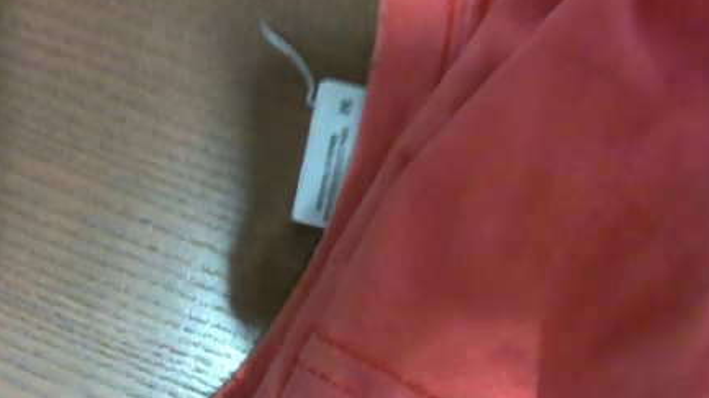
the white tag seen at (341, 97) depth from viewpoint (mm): 117
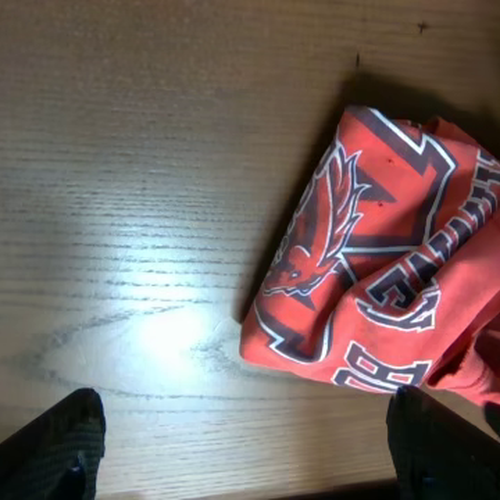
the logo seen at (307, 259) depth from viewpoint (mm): 240
